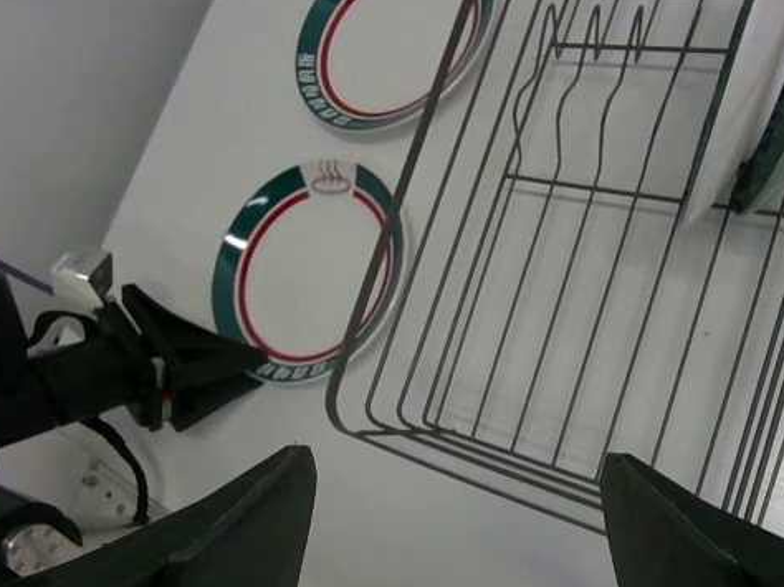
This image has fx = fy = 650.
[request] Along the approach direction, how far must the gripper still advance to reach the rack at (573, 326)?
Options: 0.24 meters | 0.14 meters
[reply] 0.24 meters
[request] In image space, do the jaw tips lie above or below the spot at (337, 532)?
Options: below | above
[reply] above
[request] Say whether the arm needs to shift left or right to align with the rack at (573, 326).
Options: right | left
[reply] right
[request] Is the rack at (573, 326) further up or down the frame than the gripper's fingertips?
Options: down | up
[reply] up
